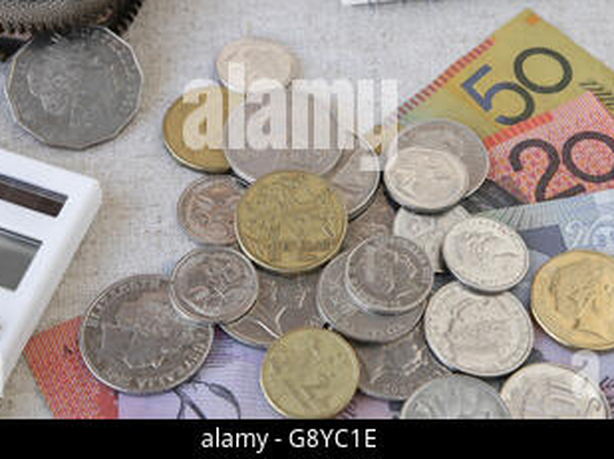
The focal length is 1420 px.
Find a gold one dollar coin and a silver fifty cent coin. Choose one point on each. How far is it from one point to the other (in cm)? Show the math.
Gold one dollar coin: at (589, 301), depth ≈ 31.2 cm
Silver fifty cent coin: at (74, 88), depth ≈ 33.6 cm
Difference in the image plane ≈ 12.6 cm
Depth difference = 33.6 - 31.2 = 2.4 cm
Distance = √(difference in the image plane² + depth difference²) = √(12.6² + 2.4²) = 12.8 cm
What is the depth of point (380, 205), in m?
0.326
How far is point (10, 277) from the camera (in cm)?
30.9
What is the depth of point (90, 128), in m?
0.334
